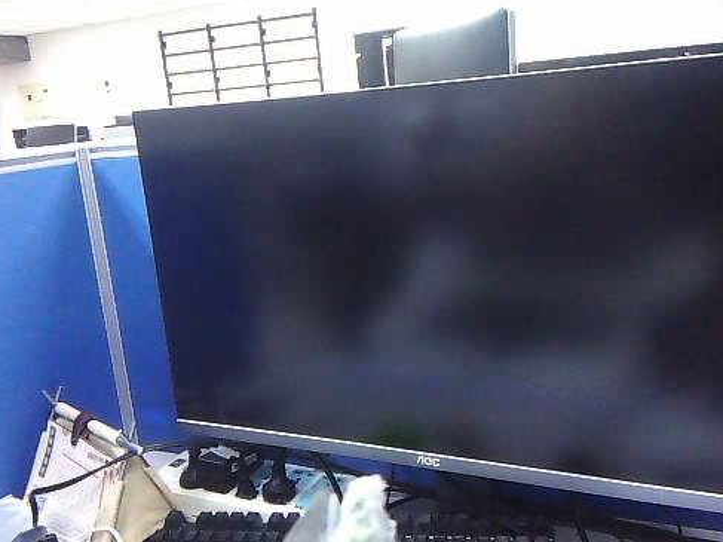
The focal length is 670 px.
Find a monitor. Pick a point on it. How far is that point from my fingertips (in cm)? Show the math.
Where the fingertips would meet: pixel (337, 493), depth: about 9.6 cm
Monitor: pixel (526, 278), depth: about 58.3 cm
Ahead = object depth - fingertip depth = 58.3 - 9.6 = 48.7 cm
Right of the fingertips: about 11.8 cm
Down from the fingertips: about 0.4 cm
Distance = sqrt(ahead^2 + right^2 + down^2) = sqrt(48.7^2 + 11.8^2 + 0.4^2) = 50.1 cm
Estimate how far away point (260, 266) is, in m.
0.689
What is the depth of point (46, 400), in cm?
88.7
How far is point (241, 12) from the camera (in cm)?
612.0
